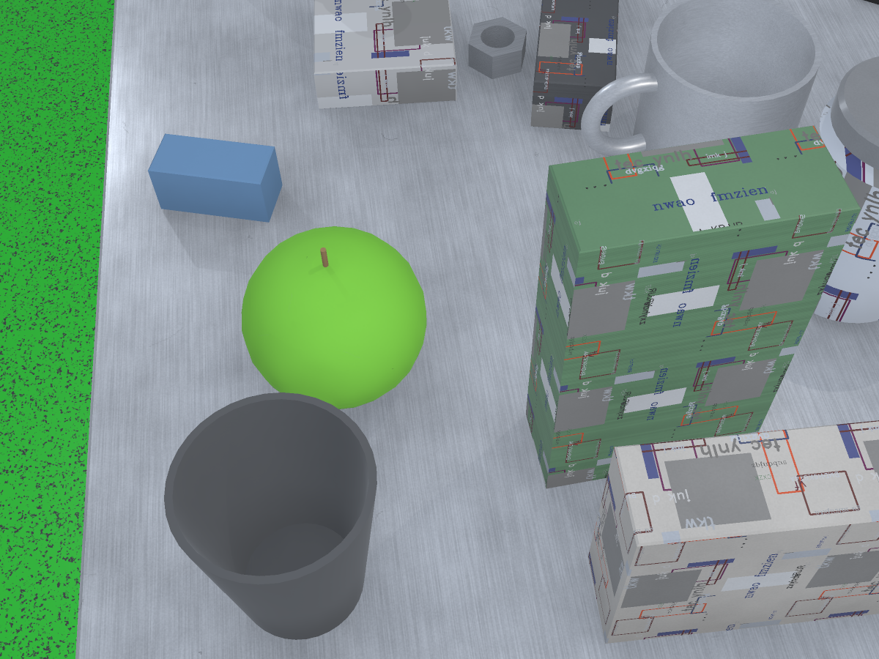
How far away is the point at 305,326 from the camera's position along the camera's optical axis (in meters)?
0.442

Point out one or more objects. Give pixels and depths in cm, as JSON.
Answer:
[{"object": "nut", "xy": [497, 47], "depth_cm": 64.6}, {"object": "box", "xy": [383, 52], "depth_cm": 60.4}]

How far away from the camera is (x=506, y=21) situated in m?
0.634

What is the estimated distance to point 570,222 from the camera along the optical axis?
0.344 m

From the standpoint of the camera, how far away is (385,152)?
0.596 m

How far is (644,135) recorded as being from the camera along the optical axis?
56.4cm

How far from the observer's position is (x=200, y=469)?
398mm

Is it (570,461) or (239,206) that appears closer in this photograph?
(570,461)

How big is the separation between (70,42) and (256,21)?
4.137ft

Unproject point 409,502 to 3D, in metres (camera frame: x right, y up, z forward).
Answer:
(-0.014, -0.077, 0.470)

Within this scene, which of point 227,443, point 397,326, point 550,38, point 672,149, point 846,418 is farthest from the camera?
point 550,38

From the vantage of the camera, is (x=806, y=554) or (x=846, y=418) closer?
(x=806, y=554)

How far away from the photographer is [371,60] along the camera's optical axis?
1.968 ft

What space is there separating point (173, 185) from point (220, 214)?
2.9 cm

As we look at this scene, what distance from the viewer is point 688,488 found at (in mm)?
363

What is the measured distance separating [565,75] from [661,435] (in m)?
0.227

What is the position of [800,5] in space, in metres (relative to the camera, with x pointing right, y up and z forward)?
(0.228, 0.204, 0.664)

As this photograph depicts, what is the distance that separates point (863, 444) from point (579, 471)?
12.9 centimetres
